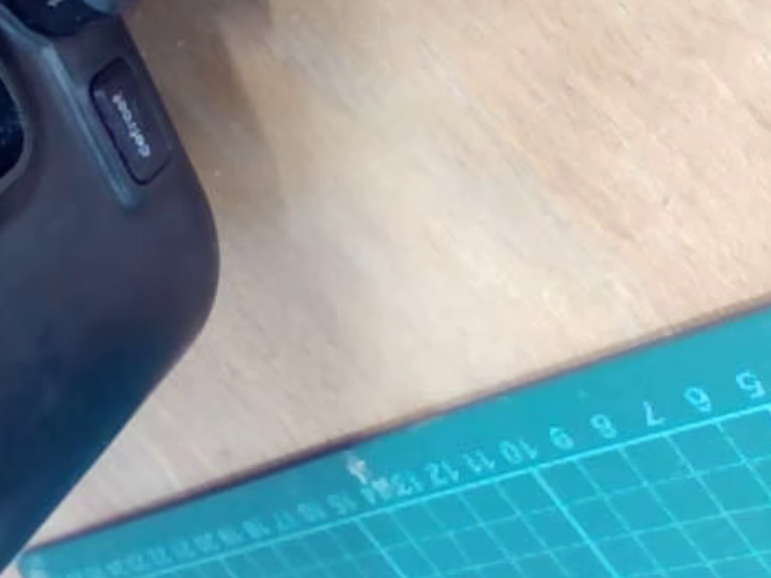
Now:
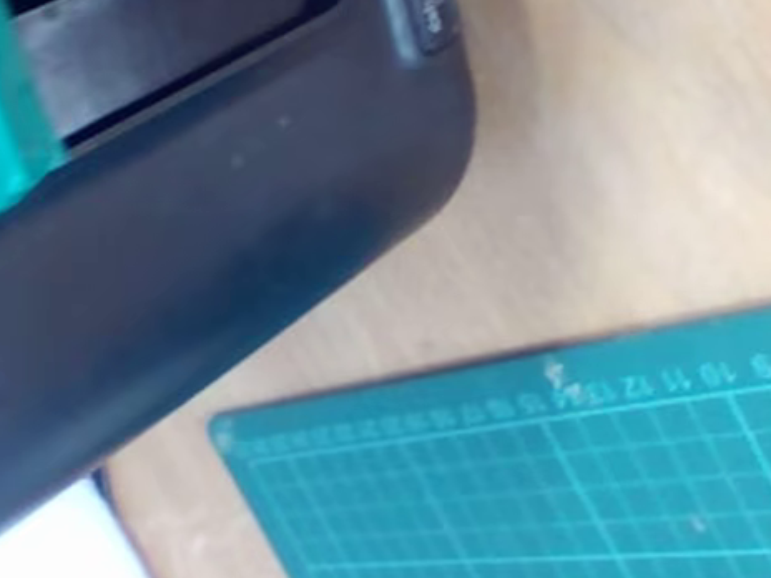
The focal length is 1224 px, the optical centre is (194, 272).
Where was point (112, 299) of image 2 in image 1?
out of view
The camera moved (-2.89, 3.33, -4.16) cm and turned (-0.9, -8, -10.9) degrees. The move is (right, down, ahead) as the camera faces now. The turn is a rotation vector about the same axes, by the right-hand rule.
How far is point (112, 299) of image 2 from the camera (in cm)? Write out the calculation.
In image 1: out of view, so can't triangulate
Estimated depth: about 25.7 cm
